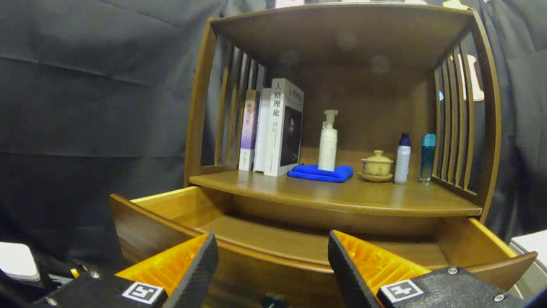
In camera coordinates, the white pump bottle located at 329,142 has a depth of 591 mm.
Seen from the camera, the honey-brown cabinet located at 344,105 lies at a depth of 667 mm.
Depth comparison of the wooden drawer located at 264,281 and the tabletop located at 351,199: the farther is the tabletop.
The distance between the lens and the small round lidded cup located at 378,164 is 520 mm.
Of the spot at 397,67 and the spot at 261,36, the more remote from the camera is the spot at 397,67.
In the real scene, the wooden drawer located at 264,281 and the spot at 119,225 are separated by 243 mm, point to point.
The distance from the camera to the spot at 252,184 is 459 mm.
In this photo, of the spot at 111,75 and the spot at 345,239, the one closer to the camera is the spot at 345,239.
